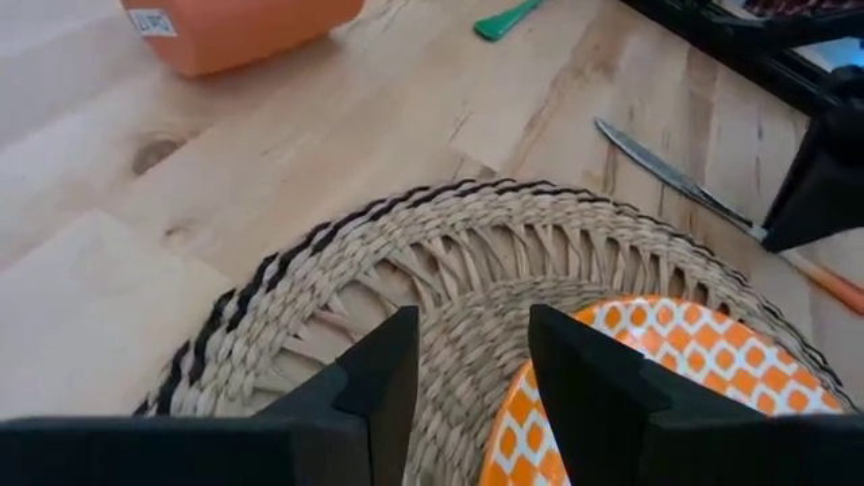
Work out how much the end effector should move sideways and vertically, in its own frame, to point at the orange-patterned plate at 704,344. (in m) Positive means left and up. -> -0.123, -0.063
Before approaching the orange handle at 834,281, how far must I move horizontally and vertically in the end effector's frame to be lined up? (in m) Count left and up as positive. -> -0.275, -0.073
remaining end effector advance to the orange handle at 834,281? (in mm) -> 187
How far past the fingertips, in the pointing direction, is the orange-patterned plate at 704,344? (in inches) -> 3.5
